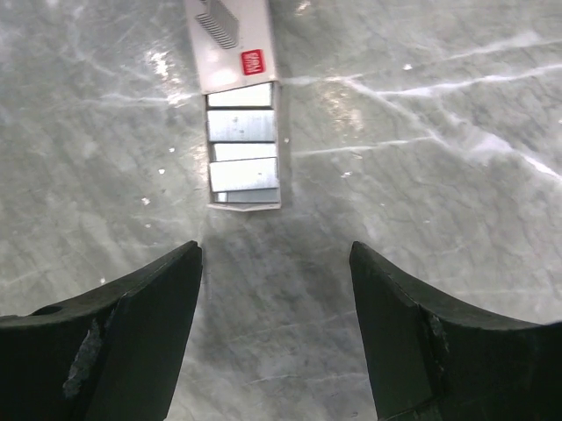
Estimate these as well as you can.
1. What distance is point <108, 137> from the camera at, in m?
I'd say 0.153 meters.
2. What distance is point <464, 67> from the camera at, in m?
I'd say 0.140 meters.
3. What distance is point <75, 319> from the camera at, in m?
I'd say 0.068 meters.
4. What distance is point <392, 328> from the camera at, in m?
I'd say 0.091 meters.
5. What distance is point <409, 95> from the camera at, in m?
I'd say 0.142 meters.
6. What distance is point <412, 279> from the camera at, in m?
I'd say 0.101 meters.
